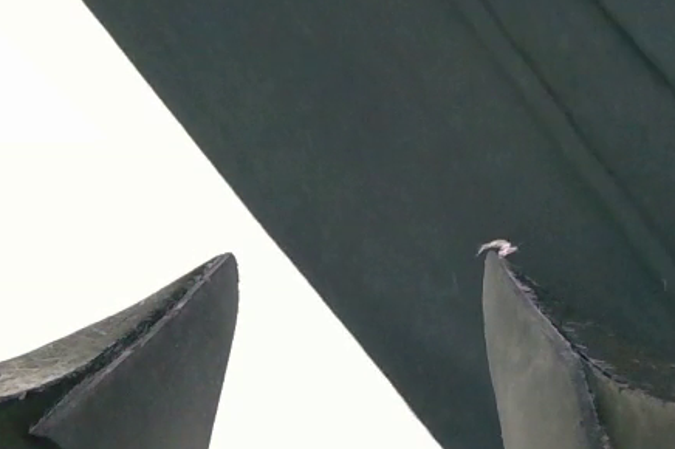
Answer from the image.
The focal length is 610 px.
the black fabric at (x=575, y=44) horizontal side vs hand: right
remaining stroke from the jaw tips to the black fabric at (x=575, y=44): 5 in
